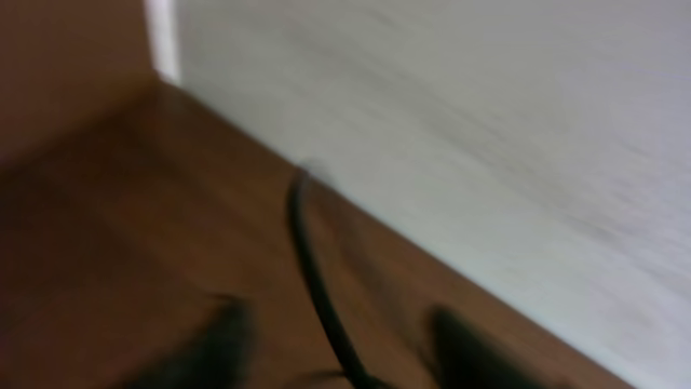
Tell me the distance between the camera and the point at (276, 176).
(A) 73.5 centimetres (B) 34.7 centimetres
Answer: B
Tell me the distance between the camera and the point at (433, 226).
(A) 33.0 centimetres (B) 49.6 centimetres
Answer: A
Tell me the distance between the camera and the point at (432, 260).
(A) 50.1 centimetres (B) 34.9 centimetres
Answer: B
Tell me the distance between the camera and the point at (586, 138).
(A) 36.4 centimetres (B) 21.8 centimetres
Answer: B
Tell me the distance between the camera and the point at (515, 156).
(A) 24.7 centimetres (B) 52.3 centimetres
Answer: A
Tell me the distance between the camera and the point at (39, 222).
(A) 25.4 centimetres (B) 4.9 centimetres (C) 8.5 centimetres (D) 14.7 centimetres
Answer: A
